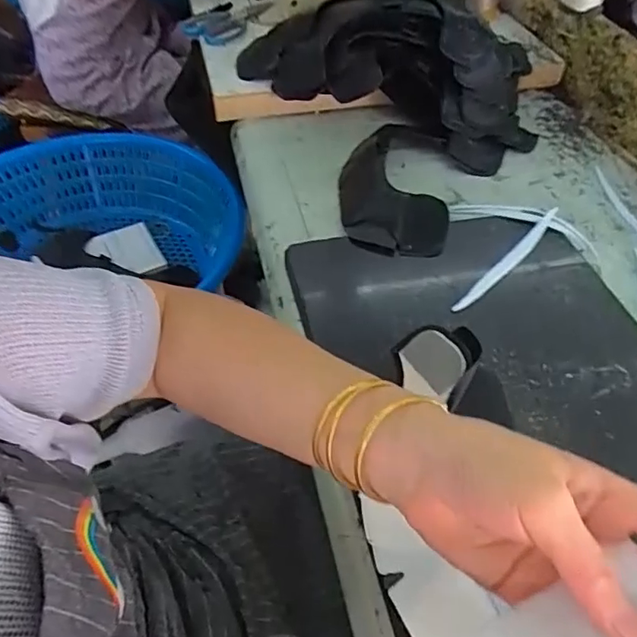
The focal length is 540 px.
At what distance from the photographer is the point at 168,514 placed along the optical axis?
47.2cm

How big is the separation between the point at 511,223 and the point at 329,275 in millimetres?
207

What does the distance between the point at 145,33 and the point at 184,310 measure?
3.976 feet

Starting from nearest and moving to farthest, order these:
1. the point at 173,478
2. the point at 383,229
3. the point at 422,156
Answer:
the point at 173,478 → the point at 383,229 → the point at 422,156

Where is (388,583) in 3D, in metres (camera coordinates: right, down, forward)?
(0.045, 0.168, 0.346)

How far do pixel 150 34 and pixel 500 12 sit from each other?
79.3 cm

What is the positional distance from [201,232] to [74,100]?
1.518 feet

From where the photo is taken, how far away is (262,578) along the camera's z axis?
1.514ft

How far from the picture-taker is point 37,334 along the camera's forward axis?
0.860 feet

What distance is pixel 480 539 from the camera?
23.8 centimetres

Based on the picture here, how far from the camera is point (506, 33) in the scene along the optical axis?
0.966 m

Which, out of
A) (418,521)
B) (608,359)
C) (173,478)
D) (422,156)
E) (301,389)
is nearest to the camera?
(418,521)

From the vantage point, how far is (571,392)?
0.455 meters

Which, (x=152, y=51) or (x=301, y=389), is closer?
(x=301, y=389)

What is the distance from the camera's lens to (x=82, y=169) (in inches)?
42.72

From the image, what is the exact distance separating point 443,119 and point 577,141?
0.206 meters

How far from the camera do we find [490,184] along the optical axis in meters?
0.710

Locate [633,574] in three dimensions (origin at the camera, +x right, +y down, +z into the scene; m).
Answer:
(0.125, 0.102, 0.217)

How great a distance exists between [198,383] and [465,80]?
62.6 cm

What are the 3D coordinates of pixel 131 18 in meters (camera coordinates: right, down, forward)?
(-0.442, -0.710, 1.288)

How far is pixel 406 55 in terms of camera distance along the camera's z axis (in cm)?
76.0

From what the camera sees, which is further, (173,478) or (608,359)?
(173,478)
